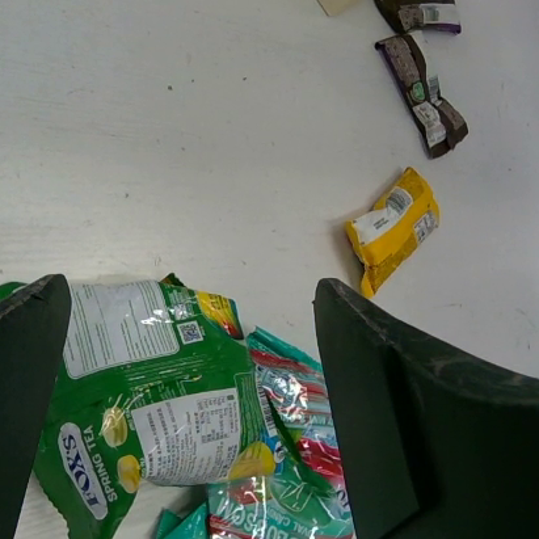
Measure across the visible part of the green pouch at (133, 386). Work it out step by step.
True size ≈ 10.5 cm
Endpoints: (100, 284), (166, 485)
Size in pixels = √((166 - 100)² + (485 - 284)²) = 212 px
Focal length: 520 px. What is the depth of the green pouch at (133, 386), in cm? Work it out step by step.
Depth = focal length × true size / size in pixels = 520 × 10.5 / 212 = 25.8 cm
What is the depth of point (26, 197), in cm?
29.0
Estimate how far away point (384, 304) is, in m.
0.424
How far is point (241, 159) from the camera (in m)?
0.377
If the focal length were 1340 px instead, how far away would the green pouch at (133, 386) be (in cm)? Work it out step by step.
Depth = focal length × true size / size in pixels = 1340 × 10.5 / 212 = 66.4 cm
